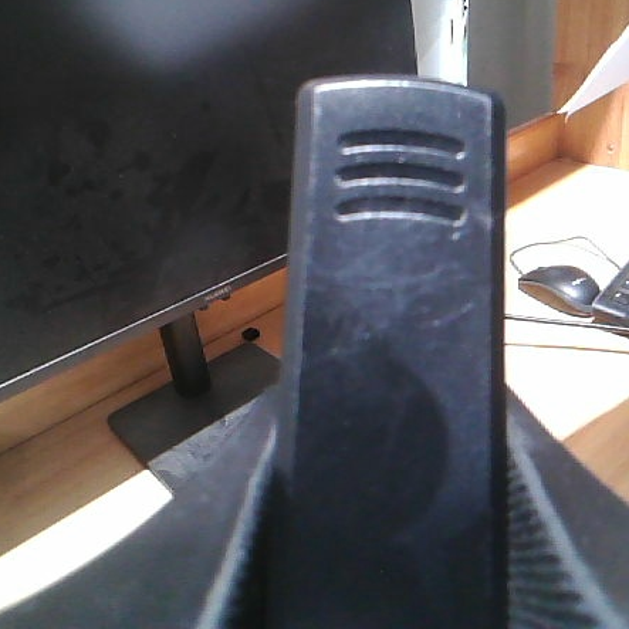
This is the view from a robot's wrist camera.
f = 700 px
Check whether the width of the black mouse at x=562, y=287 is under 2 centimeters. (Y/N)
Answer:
N.
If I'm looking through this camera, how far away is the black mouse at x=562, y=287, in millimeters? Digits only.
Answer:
804
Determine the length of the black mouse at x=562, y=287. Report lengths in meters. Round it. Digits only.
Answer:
0.08
